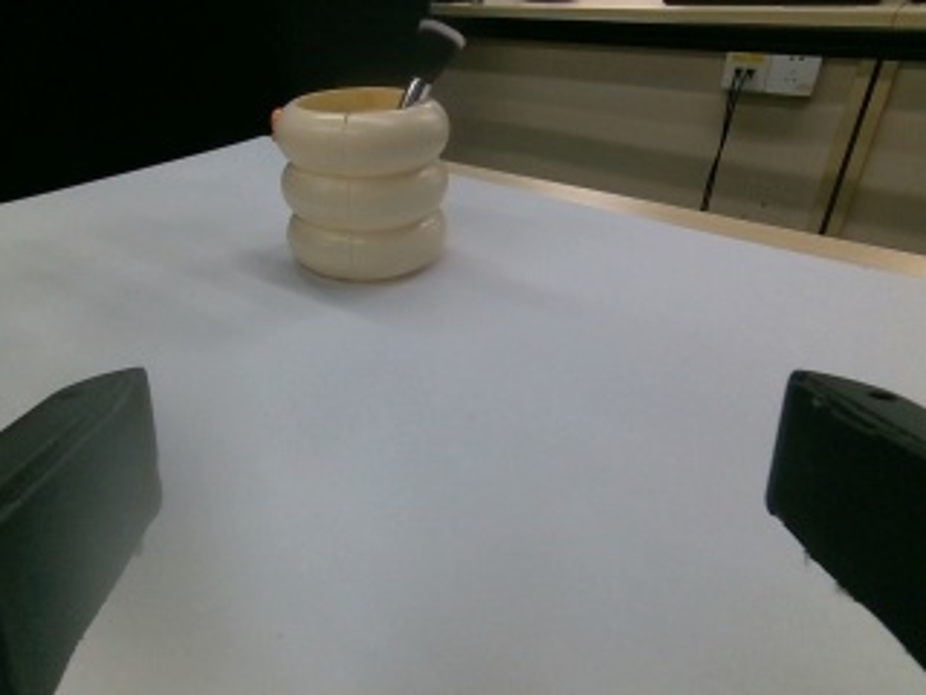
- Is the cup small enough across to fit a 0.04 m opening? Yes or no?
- No
